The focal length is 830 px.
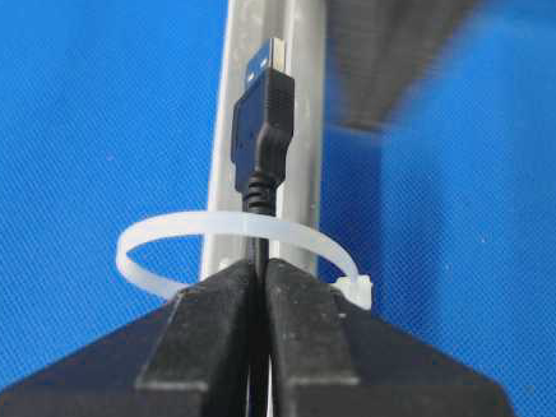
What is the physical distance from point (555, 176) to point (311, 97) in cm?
8.5

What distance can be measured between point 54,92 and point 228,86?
63mm

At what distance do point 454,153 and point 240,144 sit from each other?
0.123 metres

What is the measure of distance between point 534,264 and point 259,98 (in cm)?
13.0

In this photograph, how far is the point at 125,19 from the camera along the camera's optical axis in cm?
27.9

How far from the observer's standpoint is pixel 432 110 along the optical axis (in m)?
0.272

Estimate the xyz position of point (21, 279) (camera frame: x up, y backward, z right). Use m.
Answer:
(-0.020, -0.230, -0.072)

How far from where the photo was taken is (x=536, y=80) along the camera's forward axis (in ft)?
0.926

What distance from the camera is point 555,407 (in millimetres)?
228

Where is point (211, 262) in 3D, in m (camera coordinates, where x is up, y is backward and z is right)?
(-0.013, -0.206, -0.017)

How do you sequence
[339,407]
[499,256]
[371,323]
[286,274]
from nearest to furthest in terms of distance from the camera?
[339,407]
[371,323]
[286,274]
[499,256]

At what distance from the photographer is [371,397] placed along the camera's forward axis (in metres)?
0.090

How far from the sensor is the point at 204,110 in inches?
10.39

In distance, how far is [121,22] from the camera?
0.913 feet

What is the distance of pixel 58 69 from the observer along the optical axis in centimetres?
26.6

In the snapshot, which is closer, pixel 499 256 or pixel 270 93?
pixel 270 93

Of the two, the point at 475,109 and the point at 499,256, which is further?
the point at 475,109

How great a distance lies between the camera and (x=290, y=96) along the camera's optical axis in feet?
0.505

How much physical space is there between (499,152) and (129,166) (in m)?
0.117

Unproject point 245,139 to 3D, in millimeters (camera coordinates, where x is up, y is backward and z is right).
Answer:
(13, -157, -6)

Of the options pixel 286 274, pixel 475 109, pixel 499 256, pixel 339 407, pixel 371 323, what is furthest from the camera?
pixel 475 109

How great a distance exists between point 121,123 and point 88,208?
0.032 m

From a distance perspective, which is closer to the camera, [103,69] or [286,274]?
[286,274]
